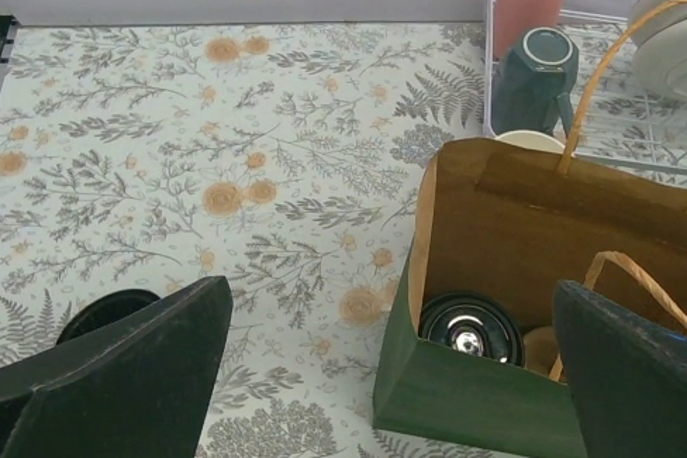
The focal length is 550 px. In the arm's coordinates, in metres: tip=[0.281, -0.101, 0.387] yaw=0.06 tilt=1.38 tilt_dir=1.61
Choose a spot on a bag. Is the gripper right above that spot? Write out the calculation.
Bag: pixel (513, 220)
Spot straight below the gripper: (339, 454)
Gap right in the picture ≈ 0.093 m
Gap up in the picture ≈ 0.111 m
Picture right, in the arm's axes = (cos(yaw), sin(yaw)) = (cos(0.06), sin(0.06)) = (0.998, 0.060)
Picture up, in the arm's axes = (-sin(yaw), cos(yaw)) = (-0.060, 0.998)
Move = gap right * picture right + gap up * picture up = 0.093 * (0.998, 0.060) + 0.111 * (-0.060, 0.998) = (0.086, 0.116) m
Target = tip + move = (0.281, -0.101) + (0.086, 0.116) = (0.367, 0.015) m
Distance to move = sqrt(0.086^2 + 0.116^2) = 0.144 m
Lined up (within 0.02 m)? 0.144 >= 0.02, so no
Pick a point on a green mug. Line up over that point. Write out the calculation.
Green mug: pixel (535, 81)
Spot straight below the gripper: (339, 454)
Gap right in the picture ≈ 0.163 m
Gap up in the picture ≈ 0.317 m
Picture right, in the arm's axes = (cos(yaw), sin(yaw)) = (cos(0.06), sin(0.06)) = (0.998, 0.060)
Picture up, in the arm's axes = (-sin(yaw), cos(yaw)) = (-0.060, 0.998)
Move = gap right * picture right + gap up * picture up = 0.163 * (0.998, 0.060) + 0.317 * (-0.060, 0.998) = (0.144, 0.326) m
Target = tip + move = (0.281, -0.101) + (0.144, 0.326) = (0.425, 0.225) m
Distance to move = sqrt(0.144^2 + 0.326^2) = 0.356 m
Lined up already (within 0.02 m)? 0.356 >= 0.02, so no
